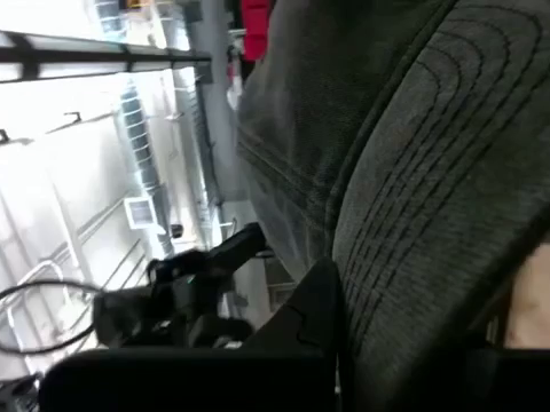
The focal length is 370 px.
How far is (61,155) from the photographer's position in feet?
10.389

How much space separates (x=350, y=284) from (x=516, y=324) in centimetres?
66.1

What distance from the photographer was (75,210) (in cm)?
328.3

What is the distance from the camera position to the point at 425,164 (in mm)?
78

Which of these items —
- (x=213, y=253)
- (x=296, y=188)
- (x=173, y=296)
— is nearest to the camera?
(x=296, y=188)

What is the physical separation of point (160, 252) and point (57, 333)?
1.499 metres

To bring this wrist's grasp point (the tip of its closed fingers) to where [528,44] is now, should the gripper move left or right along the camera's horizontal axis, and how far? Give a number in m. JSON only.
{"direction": "right", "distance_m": 0.033}

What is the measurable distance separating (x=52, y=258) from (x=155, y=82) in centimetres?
226.2

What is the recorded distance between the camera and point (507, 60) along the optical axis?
2.92 inches

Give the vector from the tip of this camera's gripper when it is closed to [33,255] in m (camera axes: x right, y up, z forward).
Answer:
(-1.748, -0.340, 2.658)

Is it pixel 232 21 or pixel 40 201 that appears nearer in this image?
pixel 40 201

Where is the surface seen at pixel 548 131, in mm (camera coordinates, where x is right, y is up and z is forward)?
(49, 13, 62)

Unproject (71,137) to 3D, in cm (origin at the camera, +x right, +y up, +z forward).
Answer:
(-175.2, 59.1, 331.5)

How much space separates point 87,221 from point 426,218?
12.389ft

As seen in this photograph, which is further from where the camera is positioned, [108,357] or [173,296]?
[173,296]

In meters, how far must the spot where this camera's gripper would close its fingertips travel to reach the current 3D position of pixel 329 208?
0.021

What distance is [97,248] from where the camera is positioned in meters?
3.521

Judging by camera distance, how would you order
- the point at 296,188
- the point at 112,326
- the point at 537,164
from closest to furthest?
the point at 537,164, the point at 296,188, the point at 112,326

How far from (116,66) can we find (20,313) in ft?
5.902

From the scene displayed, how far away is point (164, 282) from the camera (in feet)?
1.441

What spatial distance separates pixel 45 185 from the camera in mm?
2904

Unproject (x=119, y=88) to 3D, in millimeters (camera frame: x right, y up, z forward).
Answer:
(-1483, 1130, 3653)

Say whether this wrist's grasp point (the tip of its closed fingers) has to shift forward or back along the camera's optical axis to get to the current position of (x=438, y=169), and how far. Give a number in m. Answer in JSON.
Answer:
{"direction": "back", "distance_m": 0.032}

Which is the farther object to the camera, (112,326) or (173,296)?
(173,296)

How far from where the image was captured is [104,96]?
376.0 centimetres

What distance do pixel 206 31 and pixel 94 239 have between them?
275.2 centimetres

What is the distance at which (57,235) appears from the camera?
119.53 inches
